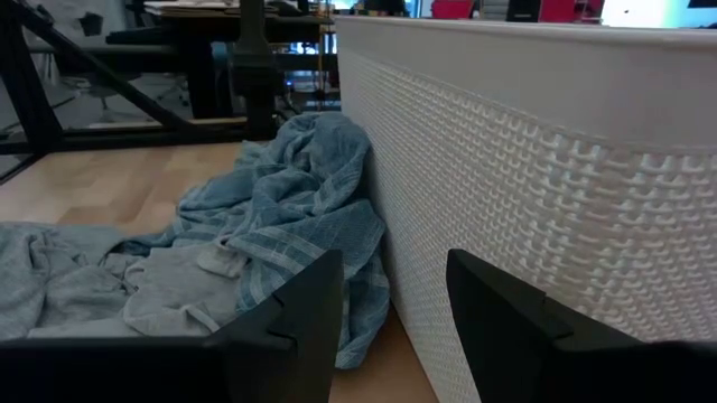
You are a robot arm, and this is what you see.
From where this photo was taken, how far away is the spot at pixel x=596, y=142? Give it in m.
0.092 meters

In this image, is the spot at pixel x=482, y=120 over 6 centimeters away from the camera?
yes

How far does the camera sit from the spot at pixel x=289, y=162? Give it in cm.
37.5 centimeters

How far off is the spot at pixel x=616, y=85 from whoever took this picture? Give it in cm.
8.4 centimeters

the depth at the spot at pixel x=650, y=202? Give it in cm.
9.4 centimeters

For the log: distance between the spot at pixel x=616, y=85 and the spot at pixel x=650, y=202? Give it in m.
0.033 meters

